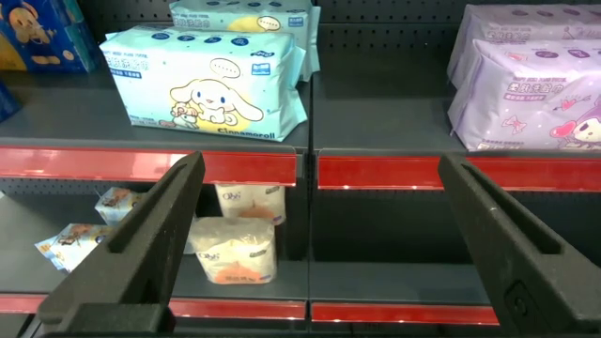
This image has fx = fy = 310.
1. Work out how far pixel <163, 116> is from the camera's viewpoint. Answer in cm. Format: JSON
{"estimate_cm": 37.1}
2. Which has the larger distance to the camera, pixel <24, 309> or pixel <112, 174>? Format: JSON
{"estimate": "pixel <24, 309>"}
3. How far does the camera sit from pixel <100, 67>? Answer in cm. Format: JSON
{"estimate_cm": 53.6}
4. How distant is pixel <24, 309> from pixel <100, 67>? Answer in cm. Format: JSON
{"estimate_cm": 60.3}
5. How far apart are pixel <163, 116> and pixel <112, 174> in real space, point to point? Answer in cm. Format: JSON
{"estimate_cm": 9.6}
